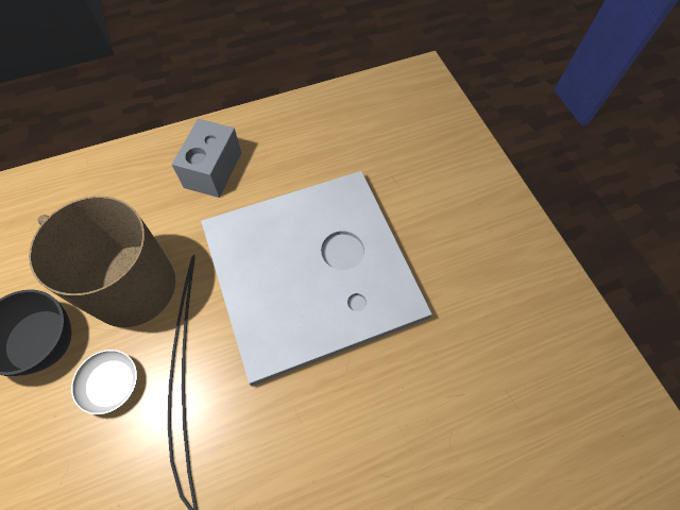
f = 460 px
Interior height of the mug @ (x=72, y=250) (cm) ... 9.5
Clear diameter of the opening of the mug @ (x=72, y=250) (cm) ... 9.5
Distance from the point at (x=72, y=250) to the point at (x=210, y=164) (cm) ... 16.5
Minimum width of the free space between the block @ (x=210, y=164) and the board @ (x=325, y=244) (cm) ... 3.1
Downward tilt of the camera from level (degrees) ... 64
